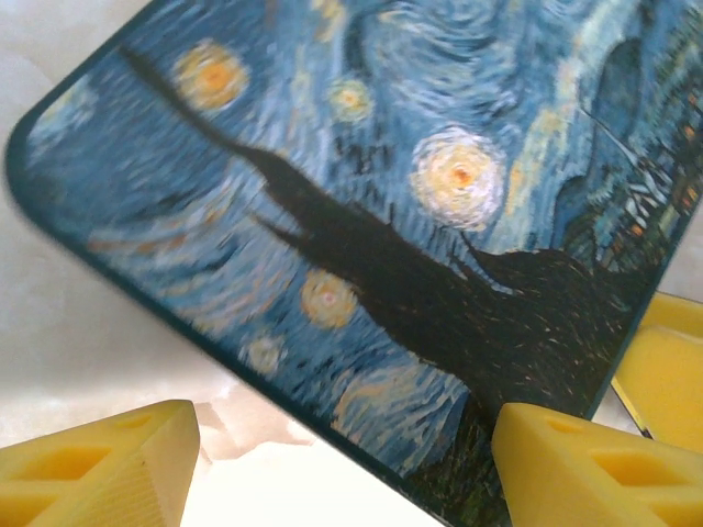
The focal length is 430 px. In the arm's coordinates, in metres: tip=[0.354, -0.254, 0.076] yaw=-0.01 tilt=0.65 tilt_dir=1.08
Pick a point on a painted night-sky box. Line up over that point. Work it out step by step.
Painted night-sky box: at (411, 211)
Where the gripper would land: (347, 424)
Error right in the picture ≈ 0.010 m
Error up in the picture ≈ 0.045 m
Picture right, in the arm's axes = (cos(yaw), sin(yaw)) = (cos(-0.01), sin(-0.01)) = (1.000, -0.010)
Picture up, in the arm's axes = (-sin(yaw), cos(yaw)) = (0.010, 1.000)
Move = error right · picture right + error up · picture up = 0.010 · (1.000, -0.010) + 0.045 · (0.010, 1.000) = (0.010, 0.045) m
Goal = tip + move = (0.354, -0.254) + (0.010, 0.045) = (0.364, -0.209) m
Distance to move = √(0.010² + 0.045²) = 0.046 m
Lined up to begin with (within 0.02 m)? 0.046 ≥ 0.02, so no
